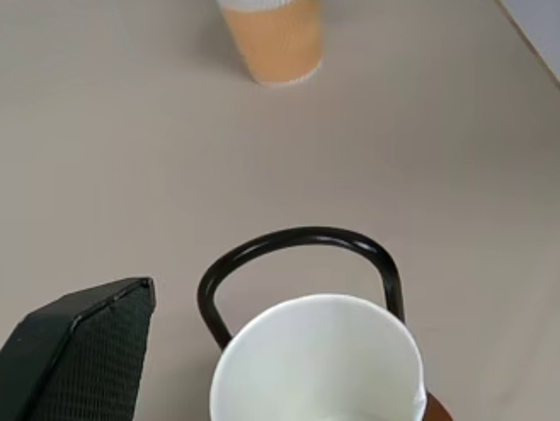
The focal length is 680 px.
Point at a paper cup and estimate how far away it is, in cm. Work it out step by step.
Location: (271, 11)
Edges: (221, 10), (316, 1)
Size in the image = sqrt((316 - 221)^2 + (10 - 1)^2) = 95 px
Real size ≈ 5.9 cm
Distance from the camera = focal length * real size / size in the image = 680 * 5.9 / 95 = 42.2 cm
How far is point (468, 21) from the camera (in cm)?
45.1
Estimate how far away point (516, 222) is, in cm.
34.8
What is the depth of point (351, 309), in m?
0.229
